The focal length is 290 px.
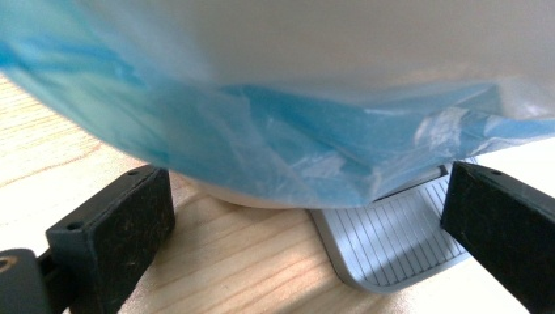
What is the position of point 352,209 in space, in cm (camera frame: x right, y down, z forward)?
(2.4, 1.7, 9.0)

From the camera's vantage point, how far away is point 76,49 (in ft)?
0.25

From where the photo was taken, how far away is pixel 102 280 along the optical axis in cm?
5.6

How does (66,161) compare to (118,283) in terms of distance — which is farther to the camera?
(66,161)

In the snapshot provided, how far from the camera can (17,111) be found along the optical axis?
0.11m

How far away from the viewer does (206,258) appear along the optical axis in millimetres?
95

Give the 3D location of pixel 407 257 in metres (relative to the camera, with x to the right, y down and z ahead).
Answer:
(0.040, 0.030, 0.086)

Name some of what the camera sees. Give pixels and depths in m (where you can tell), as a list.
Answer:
- overhanging bin liner (262,151)
- grey ribbed pedal (399,241): 0.088 m

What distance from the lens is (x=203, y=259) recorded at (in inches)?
3.71

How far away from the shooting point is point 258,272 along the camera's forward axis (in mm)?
94

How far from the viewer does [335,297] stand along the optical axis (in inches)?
3.68

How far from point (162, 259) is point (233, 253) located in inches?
0.91

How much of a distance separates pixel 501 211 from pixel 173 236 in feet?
0.32

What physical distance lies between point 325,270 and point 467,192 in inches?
1.98

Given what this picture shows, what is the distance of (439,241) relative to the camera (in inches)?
3.51

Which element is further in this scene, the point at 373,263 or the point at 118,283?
the point at 373,263
